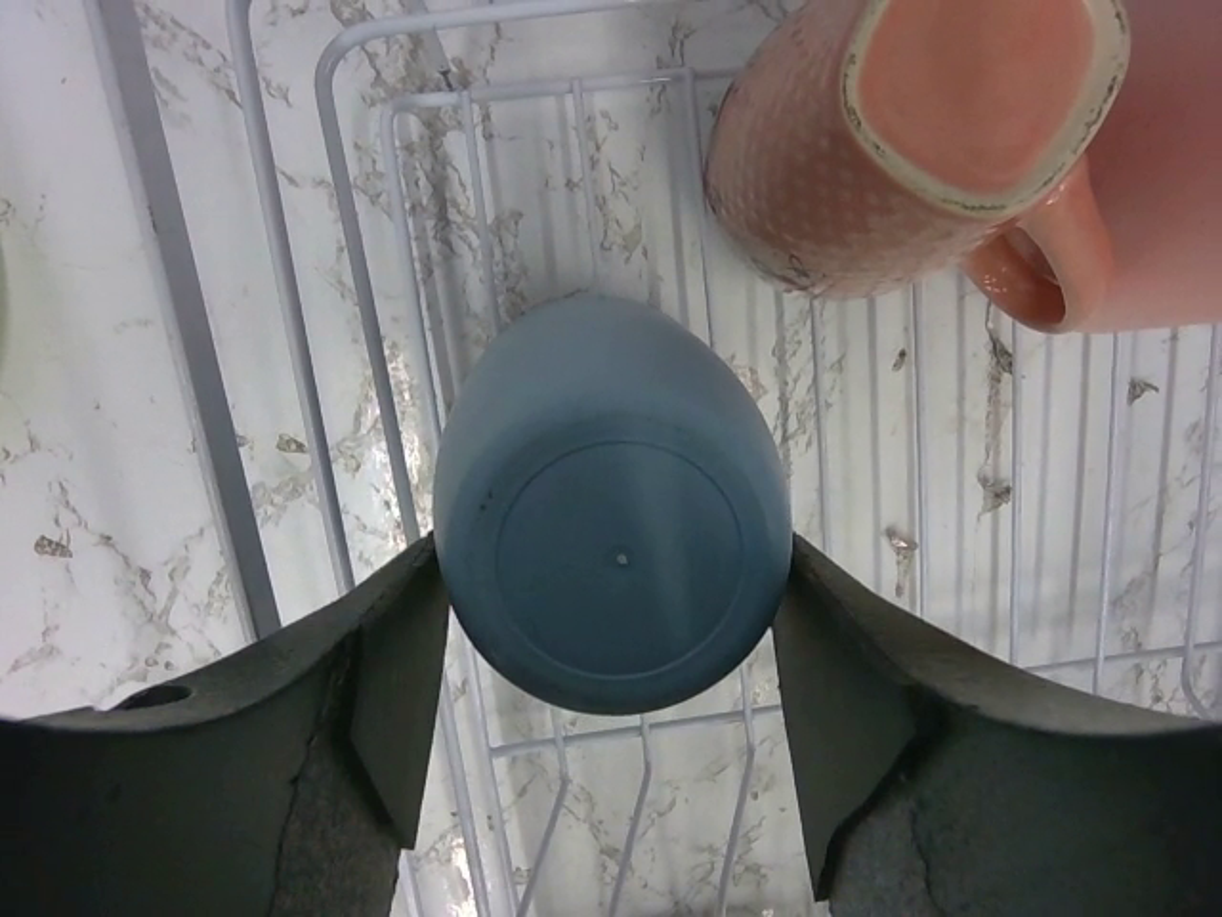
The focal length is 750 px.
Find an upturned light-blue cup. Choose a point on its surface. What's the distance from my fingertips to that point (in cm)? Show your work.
Where the fingertips would meet: pixel (613, 555), depth ~ 14.9 cm
Upturned light-blue cup: pixel (611, 459), depth ~ 10.8 cm
Forward = object depth - fingertip depth = 10.8 - 14.9 = -4.1 cm
Right of the fingertips ~ 0.0 cm
Down from the fingertips ~ -1.9 cm
Total distance = sqrt(forward**2 + right**2 + down**2) = sqrt((-4.1)**2 + 0.0**2 + (-1.9)**2) = 4.5 cm
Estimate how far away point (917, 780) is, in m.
0.075
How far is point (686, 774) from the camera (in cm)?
26.5
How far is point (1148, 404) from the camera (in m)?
0.249
